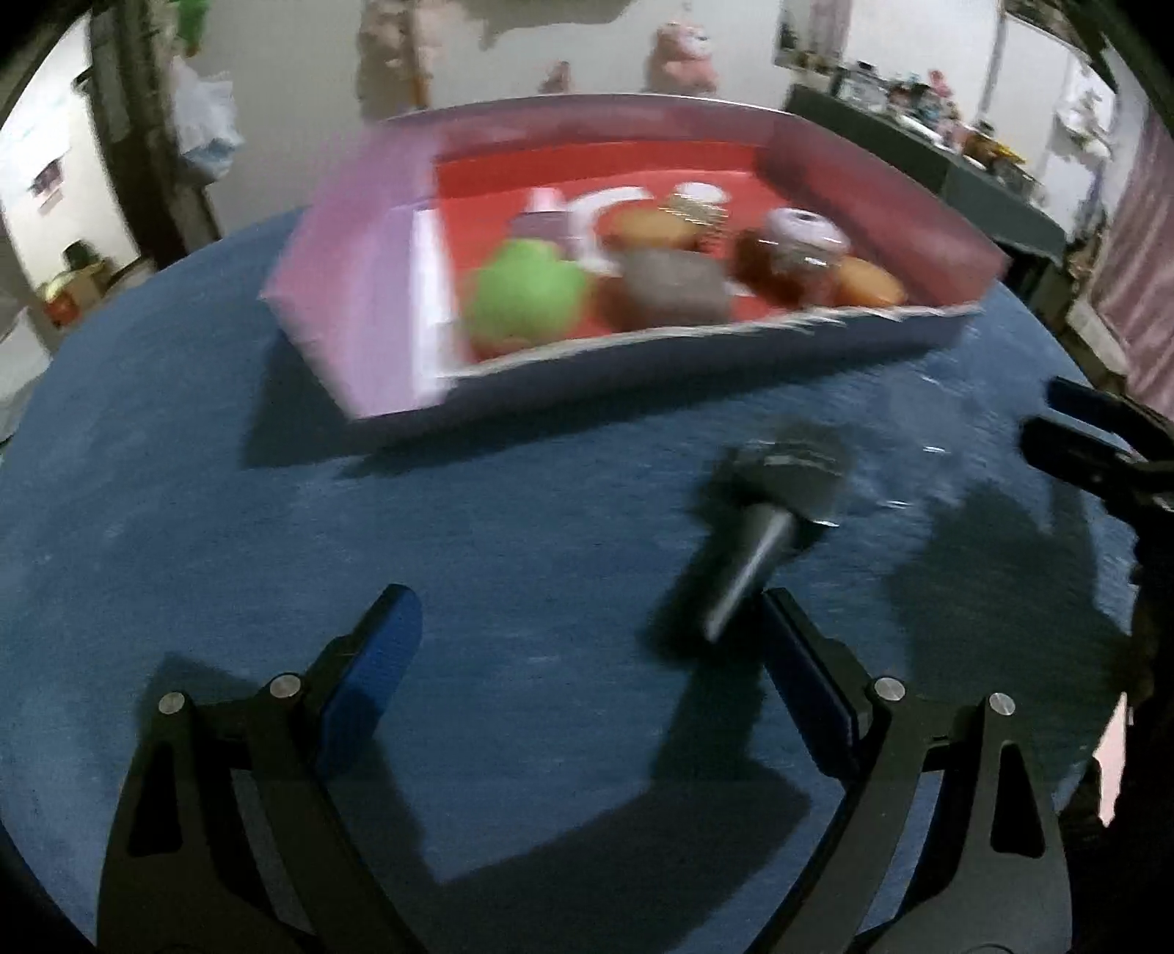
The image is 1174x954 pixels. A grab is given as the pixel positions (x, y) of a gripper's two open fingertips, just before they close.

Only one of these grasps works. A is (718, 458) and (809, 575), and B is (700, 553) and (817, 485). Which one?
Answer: A

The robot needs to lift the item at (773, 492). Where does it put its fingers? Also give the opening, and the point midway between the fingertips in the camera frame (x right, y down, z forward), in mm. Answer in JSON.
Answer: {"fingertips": [[707, 464], [821, 572]], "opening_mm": 49, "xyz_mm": [54, 15, 128]}

